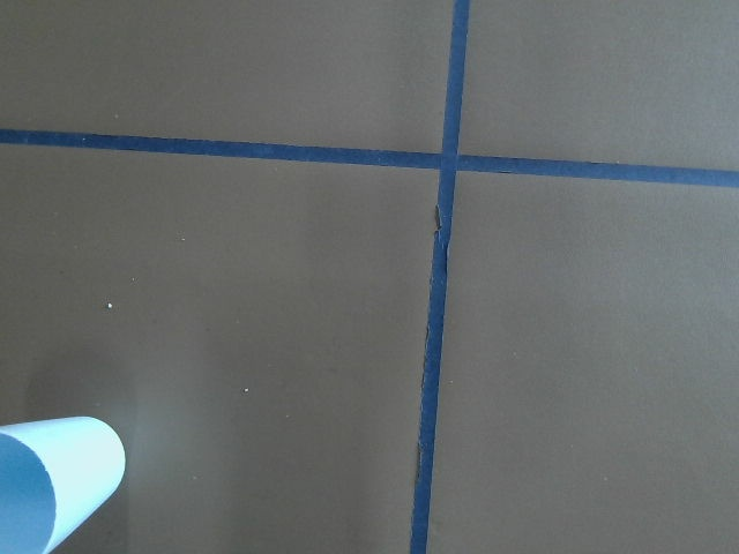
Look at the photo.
Query: If I'm looking through this camera, how far away is the spot at pixel 485,95?
Result: The spot at pixel 485,95 is at a depth of 13.5 inches.
Query: What's the camera depth reading for the spot at pixel 544,253?
Result: The distance from the camera to the spot at pixel 544,253 is 13.2 inches.
Query: How far is the spot at pixel 654,199 from where the picture was taken?
Result: From where the picture was taken, the spot at pixel 654,199 is about 13.1 inches away.
